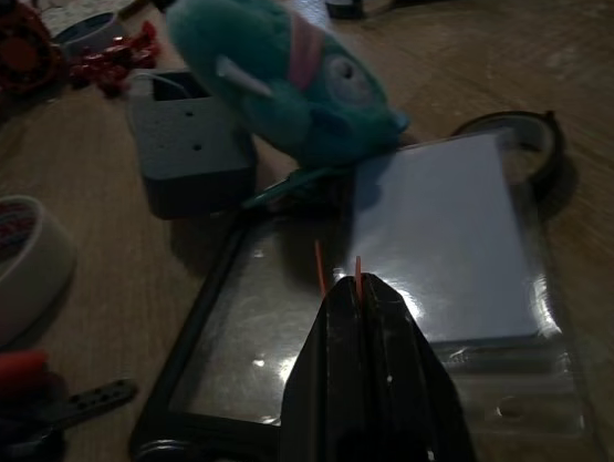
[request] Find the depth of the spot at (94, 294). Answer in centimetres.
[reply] 21.0 centimetres.
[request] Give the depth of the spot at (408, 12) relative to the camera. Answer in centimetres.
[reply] 33.5 centimetres.
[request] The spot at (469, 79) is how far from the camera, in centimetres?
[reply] 24.4 centimetres.
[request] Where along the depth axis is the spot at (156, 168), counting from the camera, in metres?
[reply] 0.188 metres.
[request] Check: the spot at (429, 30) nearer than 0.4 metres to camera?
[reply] Yes.
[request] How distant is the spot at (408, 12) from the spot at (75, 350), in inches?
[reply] 12.4 inches.
